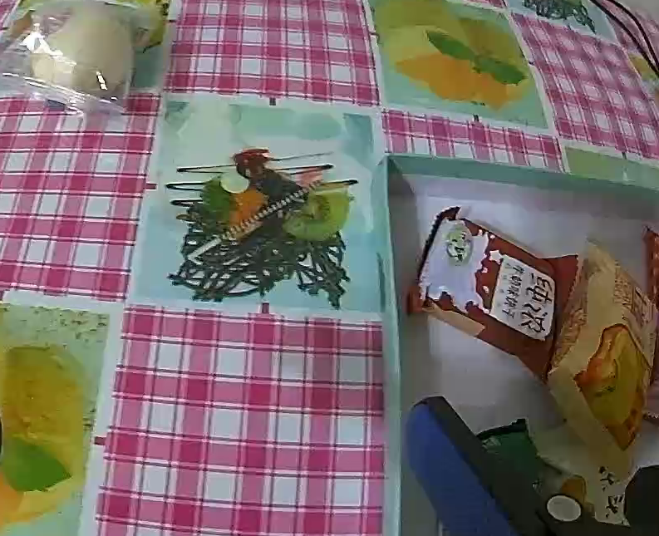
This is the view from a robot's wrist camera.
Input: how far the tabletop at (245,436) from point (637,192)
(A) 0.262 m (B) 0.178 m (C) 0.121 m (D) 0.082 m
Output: (A)
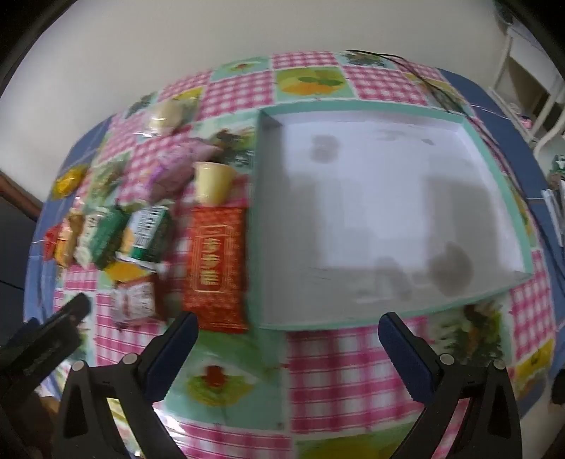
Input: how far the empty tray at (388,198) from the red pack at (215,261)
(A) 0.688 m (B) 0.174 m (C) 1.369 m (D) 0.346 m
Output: (B)
